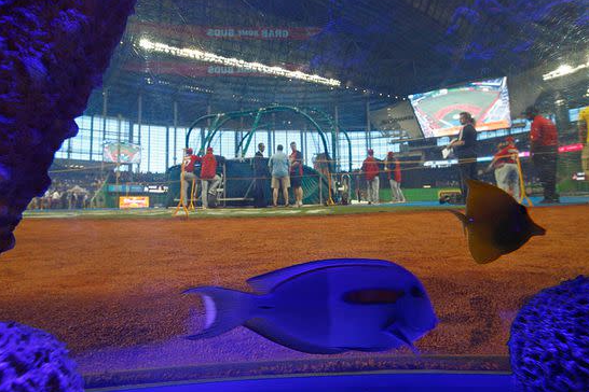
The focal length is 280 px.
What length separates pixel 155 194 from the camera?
161 centimetres

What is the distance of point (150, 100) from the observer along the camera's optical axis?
1206 millimetres

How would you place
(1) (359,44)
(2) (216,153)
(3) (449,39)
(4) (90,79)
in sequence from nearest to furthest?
(4) (90,79), (3) (449,39), (1) (359,44), (2) (216,153)

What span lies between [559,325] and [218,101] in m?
1.15

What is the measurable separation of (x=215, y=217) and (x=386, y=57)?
0.95 m

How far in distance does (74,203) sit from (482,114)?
6.70 ft

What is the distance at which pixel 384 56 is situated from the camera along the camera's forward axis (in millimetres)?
1049

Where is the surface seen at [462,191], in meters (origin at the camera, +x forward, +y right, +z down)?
(0.86, 0.50, -0.02)

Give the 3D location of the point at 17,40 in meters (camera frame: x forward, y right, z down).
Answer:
(0.31, -0.34, -0.19)

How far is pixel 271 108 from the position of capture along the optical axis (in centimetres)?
111

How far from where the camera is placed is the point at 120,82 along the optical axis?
1.07 metres

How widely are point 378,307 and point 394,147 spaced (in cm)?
76

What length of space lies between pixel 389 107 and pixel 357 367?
977 millimetres

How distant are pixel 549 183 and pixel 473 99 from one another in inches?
13.6

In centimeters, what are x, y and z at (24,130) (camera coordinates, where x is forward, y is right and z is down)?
(34, -37, -9)

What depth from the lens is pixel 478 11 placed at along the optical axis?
2.66 ft

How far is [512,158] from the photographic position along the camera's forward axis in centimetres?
90

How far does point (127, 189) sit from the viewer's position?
4.76 feet

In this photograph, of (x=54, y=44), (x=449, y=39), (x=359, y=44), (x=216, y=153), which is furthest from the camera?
(x=216, y=153)

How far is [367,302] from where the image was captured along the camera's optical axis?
1.44ft

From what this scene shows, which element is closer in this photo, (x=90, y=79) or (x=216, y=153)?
(x=90, y=79)

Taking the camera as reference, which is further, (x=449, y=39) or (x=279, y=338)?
(x=449, y=39)

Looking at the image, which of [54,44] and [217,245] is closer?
[54,44]
